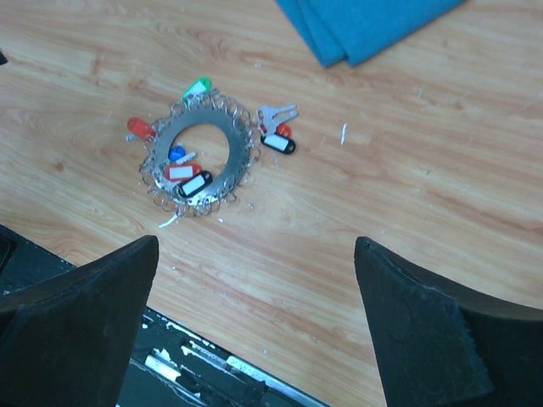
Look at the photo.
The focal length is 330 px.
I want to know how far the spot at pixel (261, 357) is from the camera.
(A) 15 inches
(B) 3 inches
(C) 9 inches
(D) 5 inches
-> (A) 15 inches
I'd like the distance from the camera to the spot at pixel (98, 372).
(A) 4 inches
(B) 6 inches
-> (A) 4 inches
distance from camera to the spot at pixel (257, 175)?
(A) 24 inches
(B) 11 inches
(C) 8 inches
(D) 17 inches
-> (D) 17 inches
